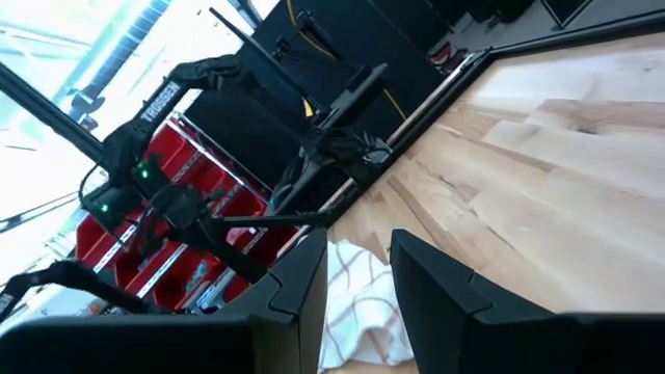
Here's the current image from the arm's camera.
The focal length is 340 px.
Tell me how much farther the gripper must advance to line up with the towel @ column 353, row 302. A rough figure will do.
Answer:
11 inches
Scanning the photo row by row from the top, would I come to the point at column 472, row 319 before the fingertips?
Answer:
no
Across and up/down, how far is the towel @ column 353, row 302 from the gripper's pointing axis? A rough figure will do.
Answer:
right: 1 inch, down: 10 inches
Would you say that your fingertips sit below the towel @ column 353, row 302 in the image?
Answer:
no
